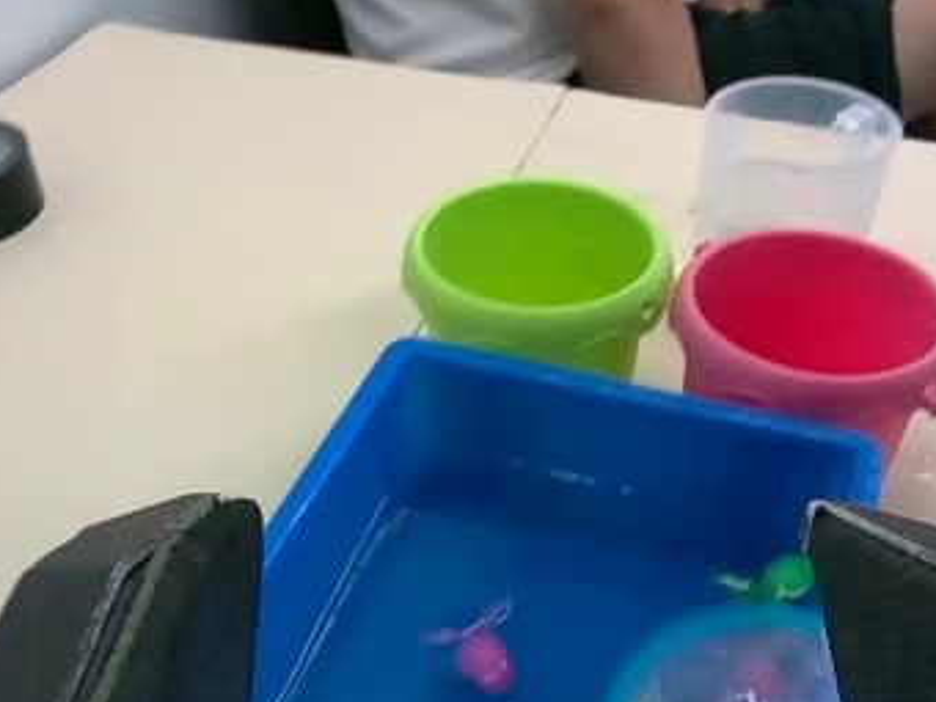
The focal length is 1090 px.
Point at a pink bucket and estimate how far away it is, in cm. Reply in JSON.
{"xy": [810, 323], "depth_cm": 49.8}
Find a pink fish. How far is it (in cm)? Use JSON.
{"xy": [485, 664], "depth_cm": 38.6}
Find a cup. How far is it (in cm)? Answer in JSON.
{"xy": [821, 177], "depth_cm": 51.1}
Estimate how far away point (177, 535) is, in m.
0.079
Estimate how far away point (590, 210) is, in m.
0.518
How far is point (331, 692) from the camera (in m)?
0.389
